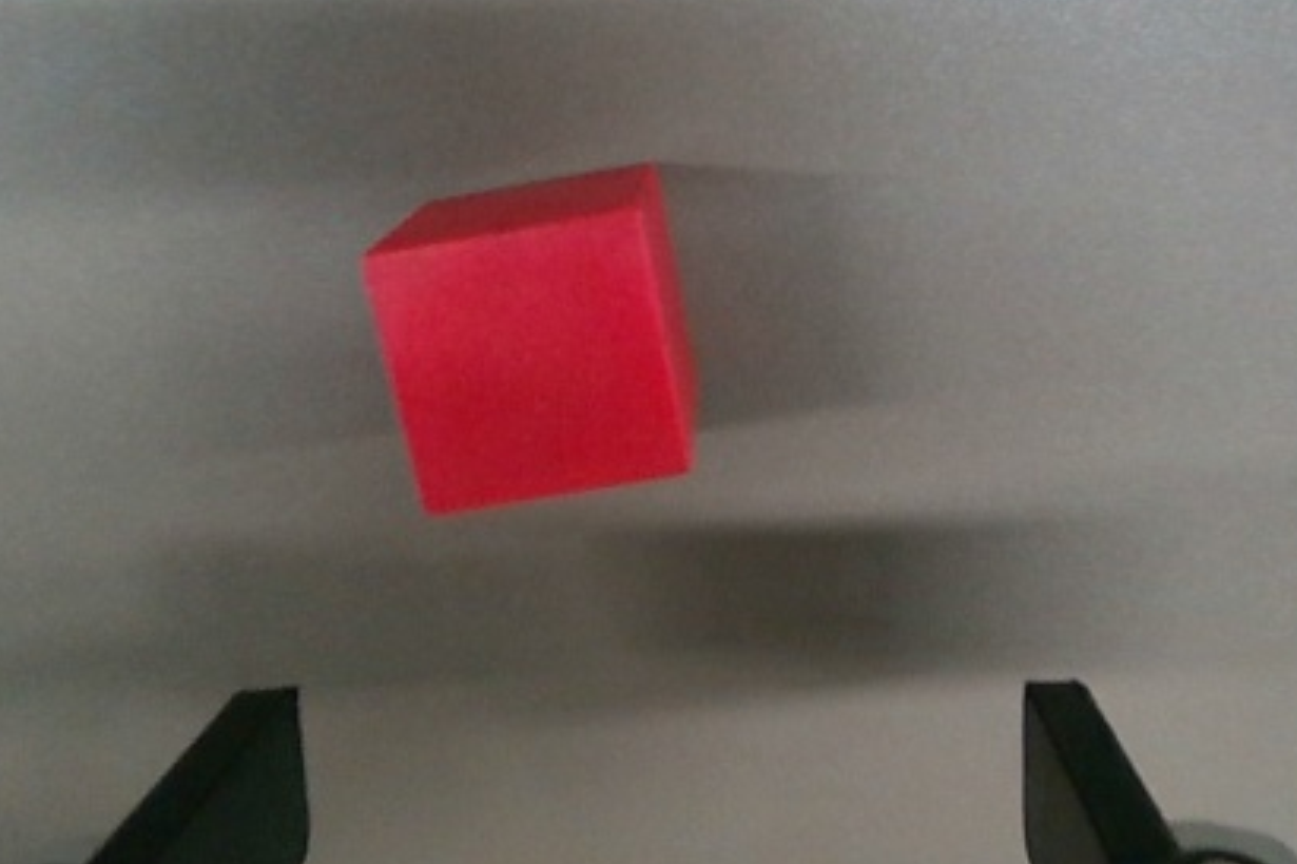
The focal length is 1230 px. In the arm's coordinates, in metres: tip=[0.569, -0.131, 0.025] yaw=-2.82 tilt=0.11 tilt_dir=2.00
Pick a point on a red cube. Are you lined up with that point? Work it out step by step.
Red cube: at (523, 302)
Going straight down, the gripper lands at: (672, 601)
Offset right in the picture ≈ -0.015 m
Offset up in the picture ≈ 0.057 m
Picture right, in the arm's axes = (cos(yaw), sin(yaw)) = (cos(-2.82), sin(-2.82)) = (-0.949, -0.316)
Picture up, in the arm's axes = (-sin(yaw), cos(yaw)) = (0.316, -0.949)
Move = offset right * picture right + offset up * picture up = -0.015 * (-0.949, -0.316) + 0.057 * (0.316, -0.949) = (0.032, -0.049) m
Goal = tip + move = (0.569, -0.131) + (0.032, -0.049) = (0.601, -0.180) m
Length of the move = sqrt(0.032^2 + (-0.049)^2) = 0.059 m
Lined up (within 0.02 m)? 0.059 >= 0.02, so no
